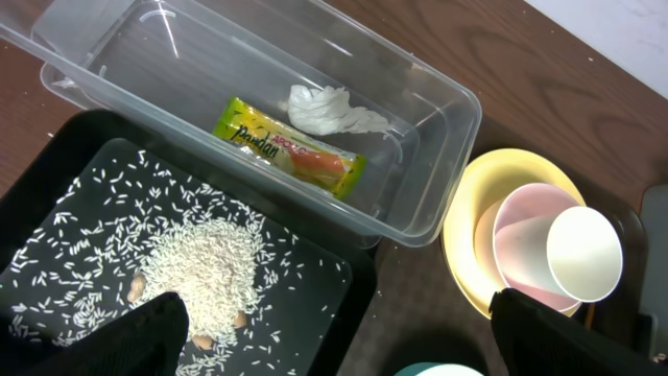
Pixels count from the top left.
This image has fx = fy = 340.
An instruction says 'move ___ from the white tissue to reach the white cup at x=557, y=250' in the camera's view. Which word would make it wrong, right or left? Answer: left
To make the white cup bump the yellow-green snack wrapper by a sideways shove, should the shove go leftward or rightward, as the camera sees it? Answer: leftward
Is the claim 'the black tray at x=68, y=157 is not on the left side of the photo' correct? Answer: no
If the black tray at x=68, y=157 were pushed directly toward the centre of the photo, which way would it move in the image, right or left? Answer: right
